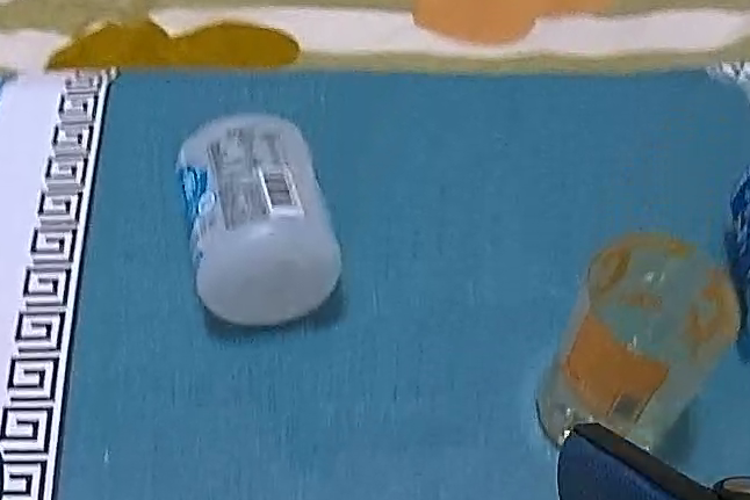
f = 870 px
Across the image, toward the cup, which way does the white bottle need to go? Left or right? right
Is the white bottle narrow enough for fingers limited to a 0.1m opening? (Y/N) Y
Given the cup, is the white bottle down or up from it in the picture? up
